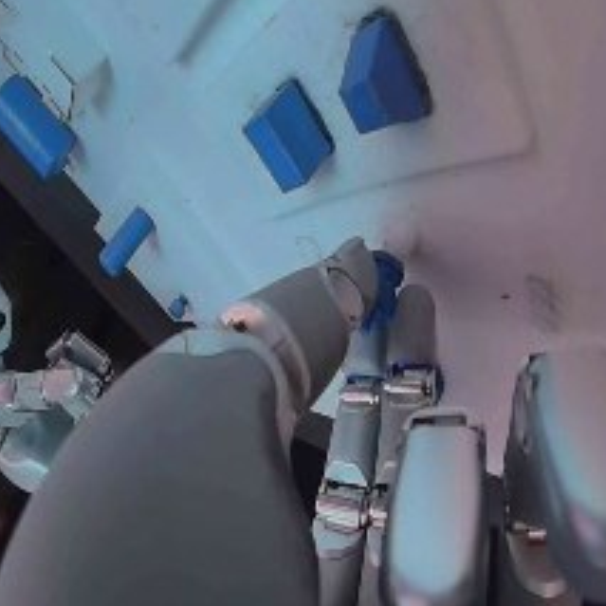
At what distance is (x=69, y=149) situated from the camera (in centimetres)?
24.9

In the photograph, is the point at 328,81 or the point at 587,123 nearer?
the point at 587,123

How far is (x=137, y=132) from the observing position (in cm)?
20.3

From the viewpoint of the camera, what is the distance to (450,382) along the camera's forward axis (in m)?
0.179

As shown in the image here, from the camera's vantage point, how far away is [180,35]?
0.439ft

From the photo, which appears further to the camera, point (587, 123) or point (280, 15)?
point (280, 15)

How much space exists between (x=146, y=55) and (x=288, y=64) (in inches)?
3.23

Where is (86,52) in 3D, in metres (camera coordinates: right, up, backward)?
(-0.100, 0.103, -0.163)

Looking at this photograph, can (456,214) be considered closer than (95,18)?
Yes

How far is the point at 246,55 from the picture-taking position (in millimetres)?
119

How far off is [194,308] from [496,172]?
256mm

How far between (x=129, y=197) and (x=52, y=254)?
25.77 inches

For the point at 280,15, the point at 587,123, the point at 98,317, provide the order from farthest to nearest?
the point at 98,317, the point at 280,15, the point at 587,123

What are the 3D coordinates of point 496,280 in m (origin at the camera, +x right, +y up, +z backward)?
(0.065, 0.009, -0.126)

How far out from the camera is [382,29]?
8.5cm

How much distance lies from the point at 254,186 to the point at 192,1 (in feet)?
0.228

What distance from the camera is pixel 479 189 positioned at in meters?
0.109

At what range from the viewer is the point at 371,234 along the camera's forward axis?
0.152 meters

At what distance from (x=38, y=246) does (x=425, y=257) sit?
854 mm

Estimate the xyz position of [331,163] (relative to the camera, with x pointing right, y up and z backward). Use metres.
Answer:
(0.010, 0.038, -0.131)

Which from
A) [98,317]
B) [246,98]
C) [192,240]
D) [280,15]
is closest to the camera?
[280,15]

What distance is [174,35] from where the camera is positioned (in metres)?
0.135
